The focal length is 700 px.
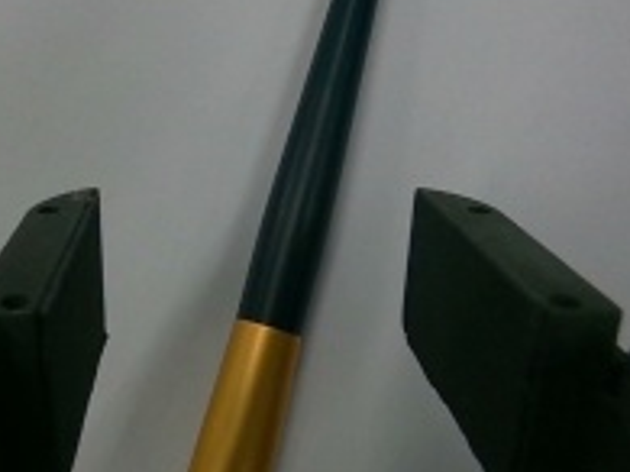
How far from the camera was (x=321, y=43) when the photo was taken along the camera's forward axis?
0.470ft

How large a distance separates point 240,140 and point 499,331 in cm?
7.5

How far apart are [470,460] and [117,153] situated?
0.288 feet

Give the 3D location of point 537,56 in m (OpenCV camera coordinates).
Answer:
(0.044, -0.036, 0.147)

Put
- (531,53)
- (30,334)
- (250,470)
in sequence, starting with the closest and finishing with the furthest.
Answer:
(30,334) → (250,470) → (531,53)

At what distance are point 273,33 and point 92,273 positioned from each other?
0.076 m

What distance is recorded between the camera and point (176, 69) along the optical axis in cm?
14.3

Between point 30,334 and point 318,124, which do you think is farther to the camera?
point 318,124

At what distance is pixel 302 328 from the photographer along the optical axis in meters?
0.134

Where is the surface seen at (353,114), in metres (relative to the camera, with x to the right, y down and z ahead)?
(0.007, -0.024, 0.142)

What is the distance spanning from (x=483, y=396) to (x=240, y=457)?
0.184 ft

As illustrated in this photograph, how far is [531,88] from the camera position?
0.478ft

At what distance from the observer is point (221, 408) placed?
0.128m

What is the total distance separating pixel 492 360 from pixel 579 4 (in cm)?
9.6

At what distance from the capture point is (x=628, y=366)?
0.242 feet

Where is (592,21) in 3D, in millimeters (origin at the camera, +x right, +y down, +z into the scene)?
(55, -43, 149)

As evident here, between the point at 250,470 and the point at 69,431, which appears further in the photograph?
the point at 250,470

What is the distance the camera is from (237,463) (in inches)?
4.94

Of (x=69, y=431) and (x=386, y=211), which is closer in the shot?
(x=69, y=431)

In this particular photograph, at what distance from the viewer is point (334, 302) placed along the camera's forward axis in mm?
136

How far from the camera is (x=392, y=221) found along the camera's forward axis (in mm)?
139

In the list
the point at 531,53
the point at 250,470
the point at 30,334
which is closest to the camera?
the point at 30,334
